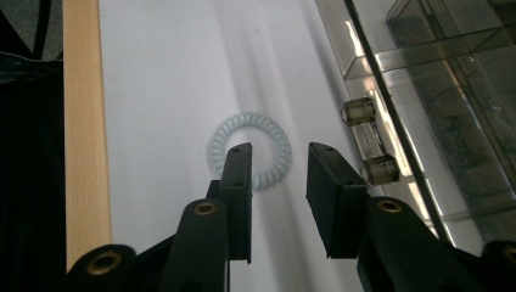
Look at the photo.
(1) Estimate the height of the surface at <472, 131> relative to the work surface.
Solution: 3.0 cm
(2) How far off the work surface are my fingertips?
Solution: 6.4 cm
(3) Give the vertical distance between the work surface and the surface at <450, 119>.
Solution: 2.3 cm
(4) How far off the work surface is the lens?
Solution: 17.3 cm
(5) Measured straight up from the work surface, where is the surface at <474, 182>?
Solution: 1.5 cm
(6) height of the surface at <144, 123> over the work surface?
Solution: 0.0 cm
